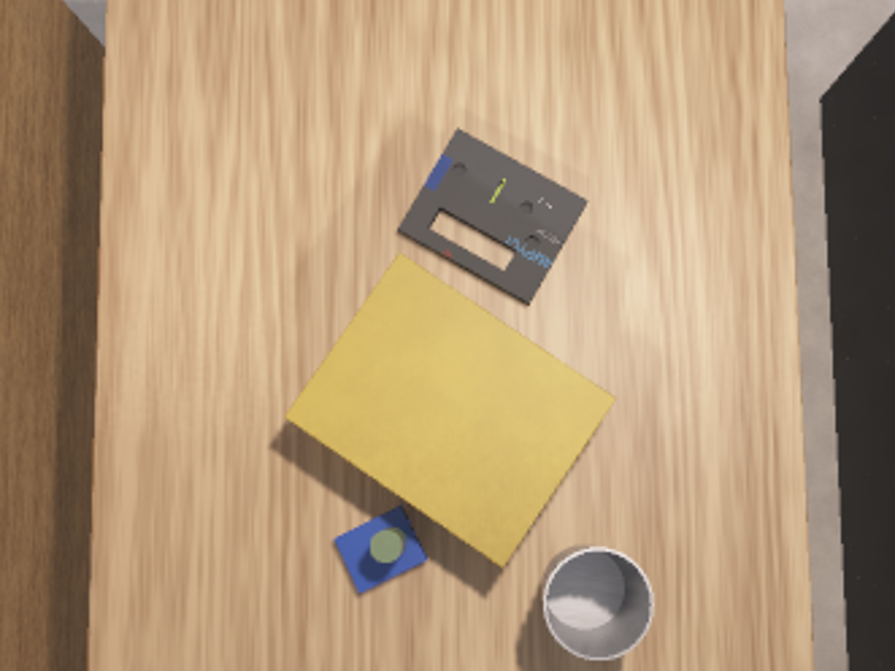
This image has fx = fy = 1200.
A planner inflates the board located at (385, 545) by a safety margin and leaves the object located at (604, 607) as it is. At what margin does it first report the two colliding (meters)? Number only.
0.098
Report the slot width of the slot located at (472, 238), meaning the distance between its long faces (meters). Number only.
0.021
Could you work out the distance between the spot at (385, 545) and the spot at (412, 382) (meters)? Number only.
0.130
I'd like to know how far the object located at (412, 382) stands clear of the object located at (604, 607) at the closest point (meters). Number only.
0.031
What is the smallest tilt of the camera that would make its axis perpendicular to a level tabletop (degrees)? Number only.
7
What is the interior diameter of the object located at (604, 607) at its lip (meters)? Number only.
0.077
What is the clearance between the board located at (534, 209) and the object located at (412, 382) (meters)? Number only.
0.027
